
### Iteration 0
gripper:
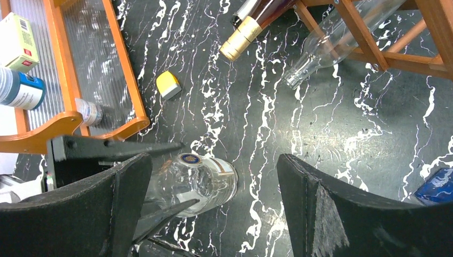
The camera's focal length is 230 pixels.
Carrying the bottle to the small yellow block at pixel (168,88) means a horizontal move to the left in the frame.
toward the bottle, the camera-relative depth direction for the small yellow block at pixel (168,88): closer
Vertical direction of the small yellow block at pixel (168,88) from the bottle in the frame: down

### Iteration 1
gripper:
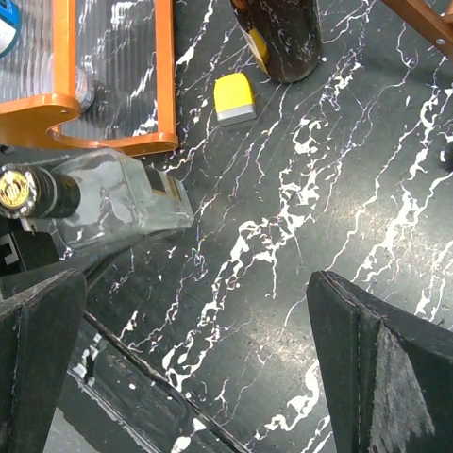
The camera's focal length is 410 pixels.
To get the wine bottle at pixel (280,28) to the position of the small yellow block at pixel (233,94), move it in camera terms 4 centimetres to the left, 3 centimetres down and 10 centimetres forward.
